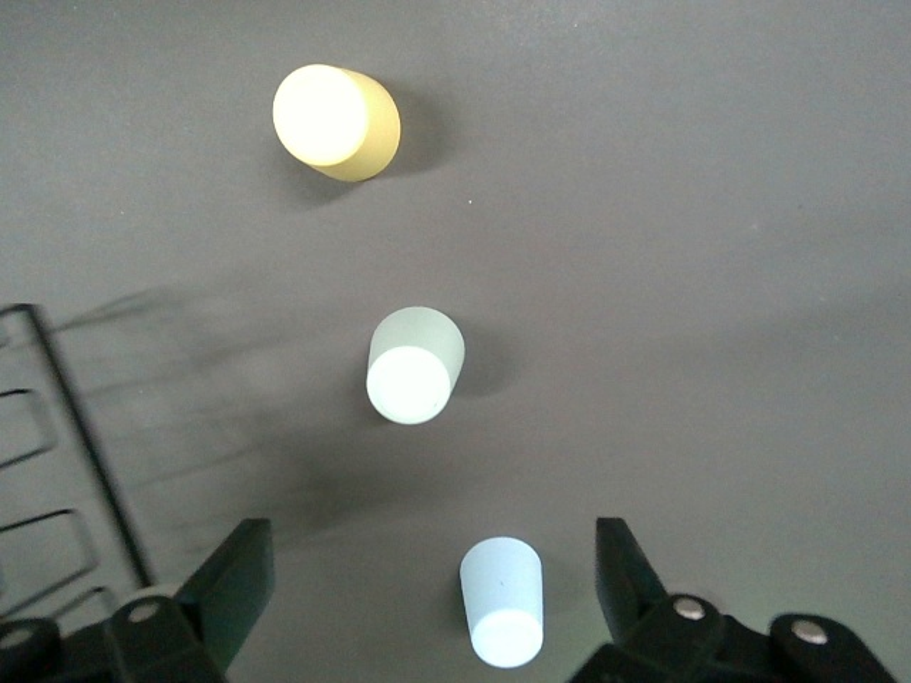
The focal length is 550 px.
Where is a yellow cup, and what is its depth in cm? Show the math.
Location: (336, 121)
Edge pixels: (323, 172), (349, 70)
Span in pixels = sqrt((349 - 323)**2 + (172 - 70)**2) = 105 px
True span ~ 6.1 cm
Depth = focal length * true span / span in pixels = 550 * 6.1 / 105 = 32.0 cm
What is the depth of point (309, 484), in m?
0.49
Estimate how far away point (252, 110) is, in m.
0.40
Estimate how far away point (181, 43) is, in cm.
38.3
